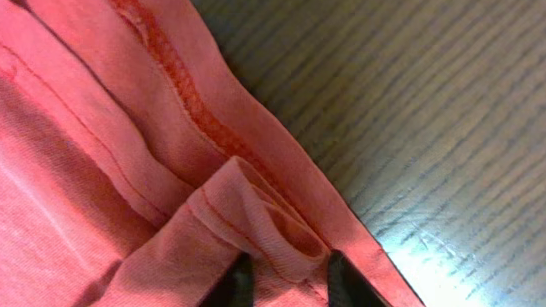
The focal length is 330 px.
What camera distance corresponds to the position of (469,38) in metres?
0.086

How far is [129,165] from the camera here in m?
0.098

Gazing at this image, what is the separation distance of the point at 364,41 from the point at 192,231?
72 millimetres

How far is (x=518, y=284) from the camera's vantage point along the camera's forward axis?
96 millimetres

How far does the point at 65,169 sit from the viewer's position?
101 millimetres

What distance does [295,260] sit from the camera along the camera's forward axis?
0.089 m

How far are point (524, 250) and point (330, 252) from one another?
60 millimetres

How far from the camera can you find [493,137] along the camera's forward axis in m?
0.090

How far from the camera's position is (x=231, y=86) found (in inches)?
3.61

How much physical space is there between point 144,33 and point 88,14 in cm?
1.7

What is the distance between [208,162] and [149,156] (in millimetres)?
18

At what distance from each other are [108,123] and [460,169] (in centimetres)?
10.5

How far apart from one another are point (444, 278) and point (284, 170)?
0.061 metres

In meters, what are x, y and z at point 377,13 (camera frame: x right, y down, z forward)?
(0.029, -0.038, 0.087)

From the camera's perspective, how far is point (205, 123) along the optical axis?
9.4 centimetres

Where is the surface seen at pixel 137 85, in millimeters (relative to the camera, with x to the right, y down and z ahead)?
(-39, -20, 96)

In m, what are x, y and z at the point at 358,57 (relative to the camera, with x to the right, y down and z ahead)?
(0.024, -0.027, 0.090)

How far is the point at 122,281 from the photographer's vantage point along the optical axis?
9.7 cm
